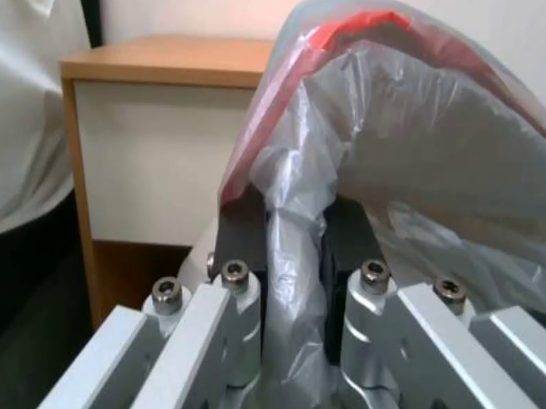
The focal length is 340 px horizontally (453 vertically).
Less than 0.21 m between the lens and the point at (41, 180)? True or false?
False.
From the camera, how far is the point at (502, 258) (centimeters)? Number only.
15.0
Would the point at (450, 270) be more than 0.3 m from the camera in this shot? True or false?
False.
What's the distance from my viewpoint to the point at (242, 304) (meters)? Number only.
0.091
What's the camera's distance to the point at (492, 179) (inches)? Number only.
5.3
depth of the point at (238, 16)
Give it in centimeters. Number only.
64.7
